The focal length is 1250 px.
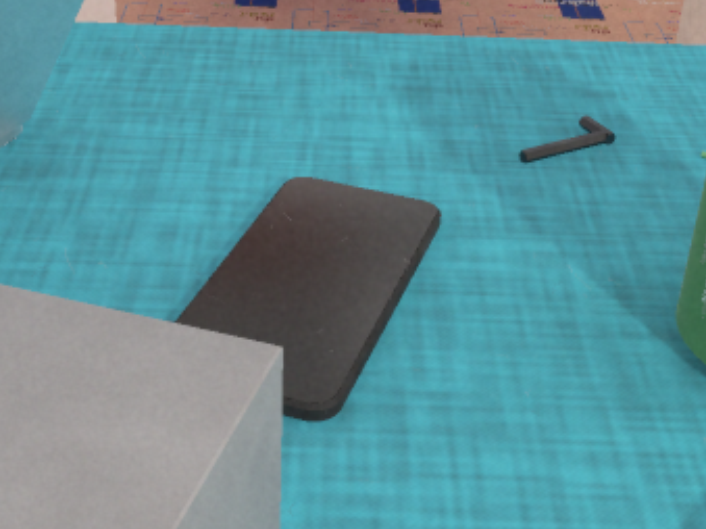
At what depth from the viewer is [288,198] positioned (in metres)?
0.559

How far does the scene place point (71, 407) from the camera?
319 millimetres

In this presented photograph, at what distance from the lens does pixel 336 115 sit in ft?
2.123

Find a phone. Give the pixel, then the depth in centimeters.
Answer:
(317,284), 50.4 centimeters

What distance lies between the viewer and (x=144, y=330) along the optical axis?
1.141 ft

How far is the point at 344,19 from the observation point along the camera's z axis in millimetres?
2576

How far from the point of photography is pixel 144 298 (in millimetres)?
505

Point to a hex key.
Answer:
(571, 144)

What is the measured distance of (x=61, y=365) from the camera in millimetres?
333
